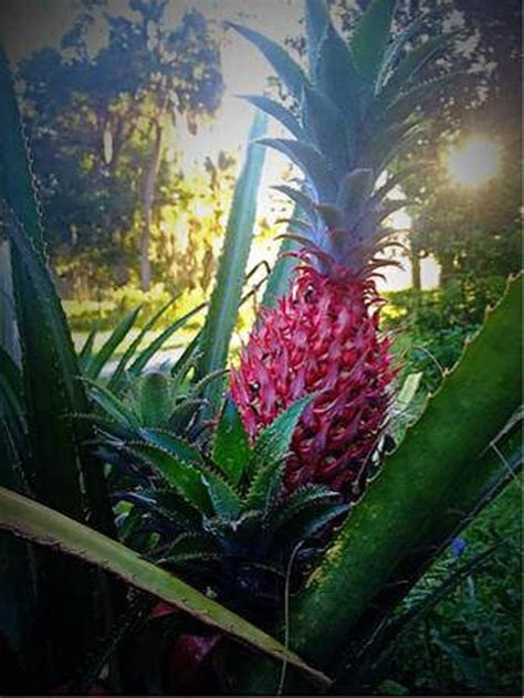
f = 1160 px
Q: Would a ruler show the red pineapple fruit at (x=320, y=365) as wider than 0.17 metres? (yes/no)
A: no
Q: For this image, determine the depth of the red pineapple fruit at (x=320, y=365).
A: 87.9 centimetres or so.
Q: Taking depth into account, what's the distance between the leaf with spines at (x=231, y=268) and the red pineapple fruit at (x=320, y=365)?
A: The distance is about 20.2 centimetres.
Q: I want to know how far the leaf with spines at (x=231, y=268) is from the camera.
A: Estimated at 104.8 centimetres.
